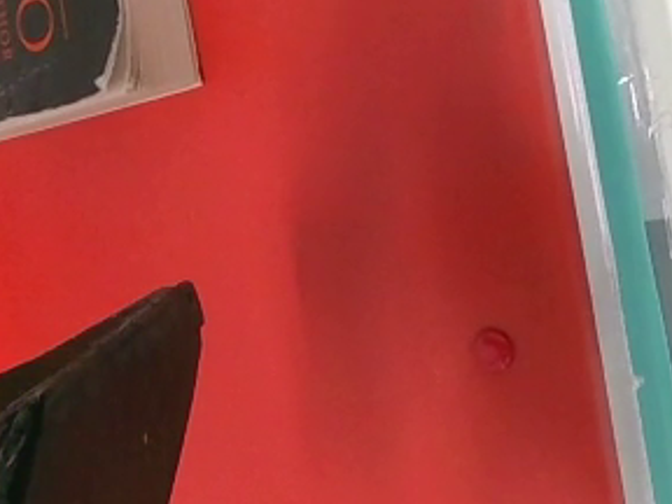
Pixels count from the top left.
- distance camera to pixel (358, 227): 18.1 centimetres
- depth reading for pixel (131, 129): 21.0 centimetres
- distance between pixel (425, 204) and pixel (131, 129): 7.5 centimetres
